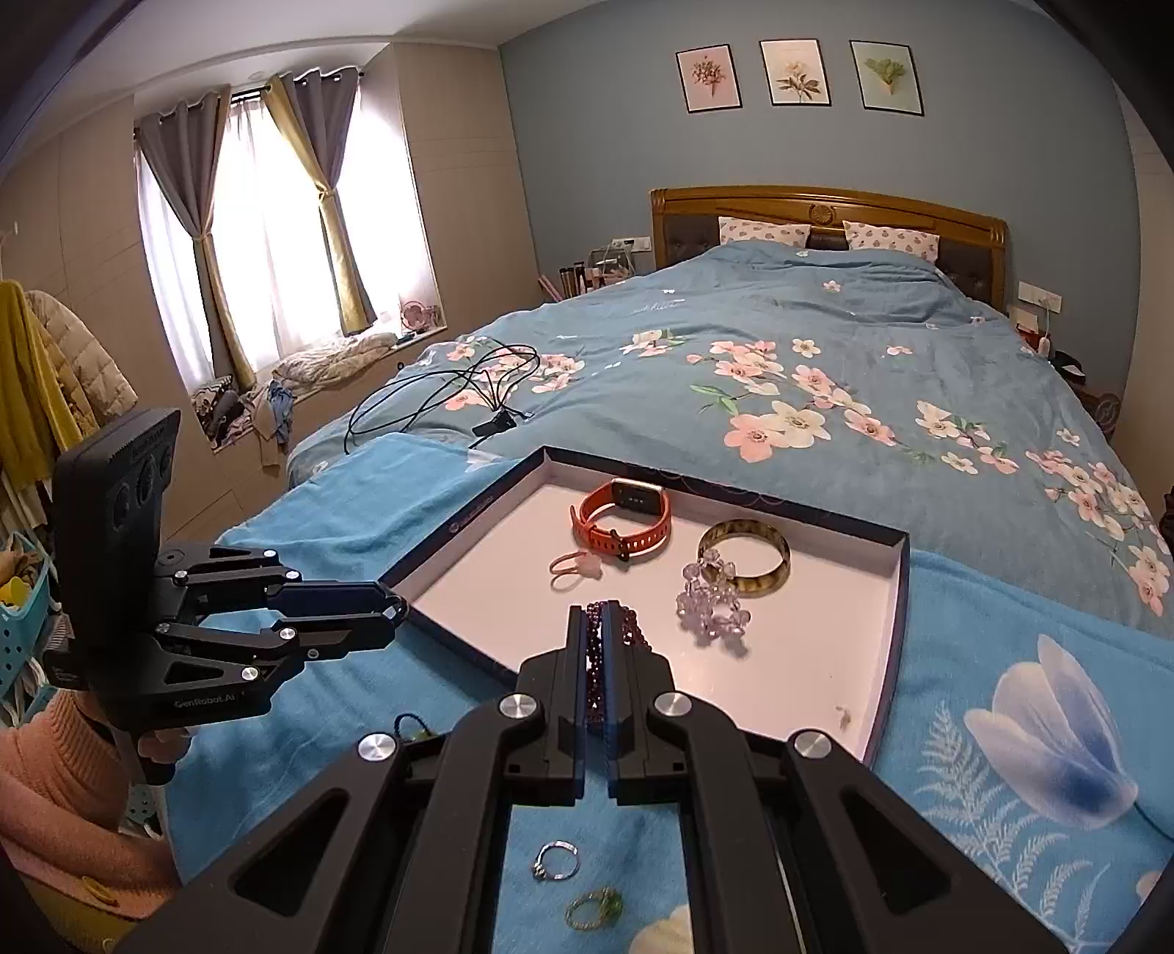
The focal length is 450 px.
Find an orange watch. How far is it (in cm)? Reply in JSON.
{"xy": [629, 494], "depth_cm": 33.3}
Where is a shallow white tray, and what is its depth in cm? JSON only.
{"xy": [817, 657], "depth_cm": 21.6}
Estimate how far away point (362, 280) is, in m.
2.064
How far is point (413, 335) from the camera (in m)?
2.271
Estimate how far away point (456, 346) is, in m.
1.142
